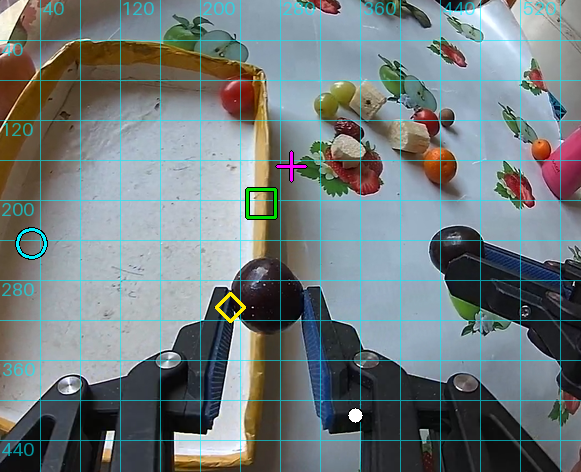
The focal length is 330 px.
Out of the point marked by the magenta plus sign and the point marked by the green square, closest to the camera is the point marked by the green square.
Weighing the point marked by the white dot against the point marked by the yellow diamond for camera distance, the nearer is the point marked by the white dot.
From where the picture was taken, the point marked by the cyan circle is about 0.177 meters away.
